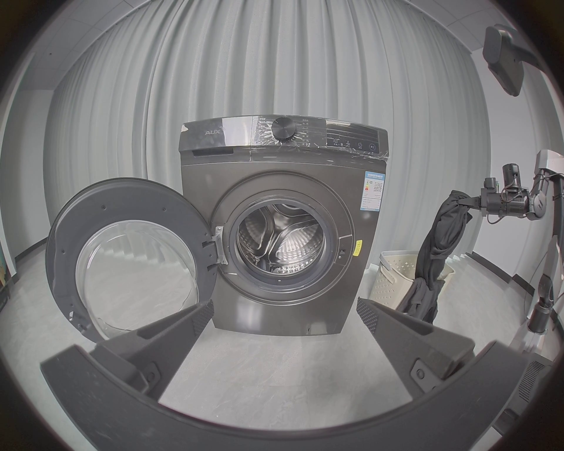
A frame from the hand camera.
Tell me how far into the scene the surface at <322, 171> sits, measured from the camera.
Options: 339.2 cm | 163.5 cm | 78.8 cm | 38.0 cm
38.0 cm
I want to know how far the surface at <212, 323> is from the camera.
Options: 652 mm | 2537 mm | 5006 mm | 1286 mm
652 mm
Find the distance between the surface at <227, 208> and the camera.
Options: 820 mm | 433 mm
433 mm
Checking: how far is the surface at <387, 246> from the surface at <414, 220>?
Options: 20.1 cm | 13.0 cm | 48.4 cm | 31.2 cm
31.2 cm
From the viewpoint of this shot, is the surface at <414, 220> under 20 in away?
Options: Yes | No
No
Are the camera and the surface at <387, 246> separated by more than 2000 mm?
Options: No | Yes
No
